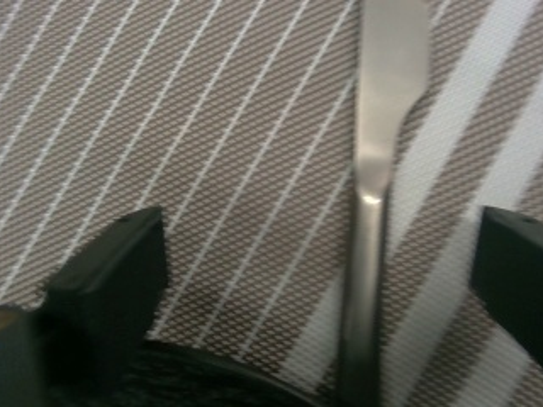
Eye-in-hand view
How far does the camera sit from the striped mat near <138, 128> (mm)? Tell me briefly.

Around 119 millimetres.

How far does the camera sit from the plain silver metal knife near <370, 170> (mm)? Tell me briefly.

Around 106 millimetres.

How far does the camera sit from pixel <506, 29> (mm)? Tell me briefly.

Around 106 millimetres.

How far does the camera sit from pixel <316, 334> (mm)? Tell me briefly.

Around 106 millimetres.

How far does the camera sit from pixel <253, 270> (mm)? Tell me briefly.

Around 110 millimetres.

How far does the camera sit from pixel <211, 83> (mm)? Tell me briefly.

Around 117 millimetres.

